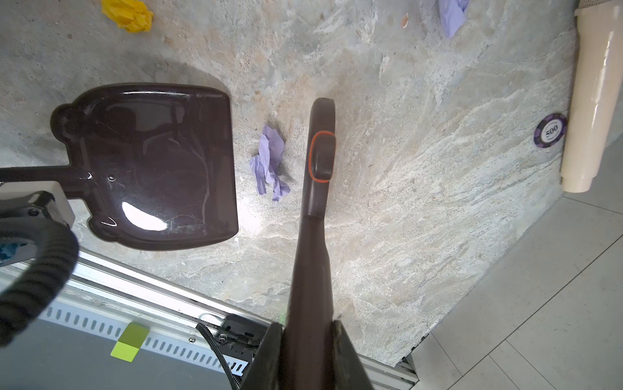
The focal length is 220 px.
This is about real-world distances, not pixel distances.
Going straight from pixel (x=365, y=227) to pixel (x=235, y=173) covers 190 millimeters.
Going straight from pixel (x=42, y=340) to pixel (x=206, y=83) covers 423 millimeters.
Going straight from pixel (x=362, y=278) to pixel (x=473, y=270) covers 190 millimeters.
The z-distance from the camera to pixel (x=473, y=270) is 361 millimeters.
